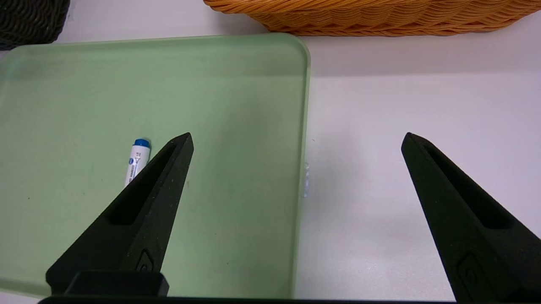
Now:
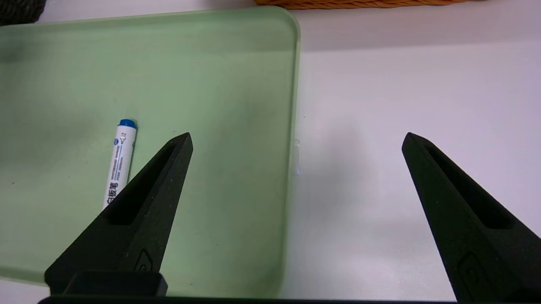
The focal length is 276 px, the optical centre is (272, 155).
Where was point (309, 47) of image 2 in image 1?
[318, 72]
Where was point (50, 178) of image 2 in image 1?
[65, 196]
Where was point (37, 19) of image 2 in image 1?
[55, 39]
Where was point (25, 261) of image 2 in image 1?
[39, 278]
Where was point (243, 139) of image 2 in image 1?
[255, 160]
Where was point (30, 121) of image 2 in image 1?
[45, 139]
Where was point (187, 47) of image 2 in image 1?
[200, 70]
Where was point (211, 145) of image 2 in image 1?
[223, 166]
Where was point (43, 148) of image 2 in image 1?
[58, 166]
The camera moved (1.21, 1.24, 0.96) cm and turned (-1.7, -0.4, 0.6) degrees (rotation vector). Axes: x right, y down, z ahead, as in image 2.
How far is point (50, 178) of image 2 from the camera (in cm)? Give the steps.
Match in image 1: (65, 196)
Lens distortion: small
Without the rotation = (65, 196) rotated by (1.7, 0.4, -0.6) degrees = (69, 190)
Parallax in x = 69 - 50 = 19 px
Pixels from centre = 69 - 272 = -203 px
Depth = (focal length · move right - pixels from centre · move ahead) / parallax = (276 · 1.21 - (-203) · 0.96) / 19 = (333.96 - (-194.88)) / 19 = 528.84 / 19 = 27.8 cm
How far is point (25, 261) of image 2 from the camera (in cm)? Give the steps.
Match in image 1: (39, 278)
Lens distortion: small
Without the rotation = (39, 278) rotated by (1.7, 0.4, -0.6) degrees = (46, 270)
Parallax in x = 46 - 25 = 21 px
Pixels from centre = 46 - 272 = -226 px
Depth = (focal length · move right - pixels from centre · move ahead) / parallax = (276 · 1.21 - (-226) · 0.96) / 21 = (333.96 - (-216.96)) / 21 = 550.92 / 21 = 26.2 cm
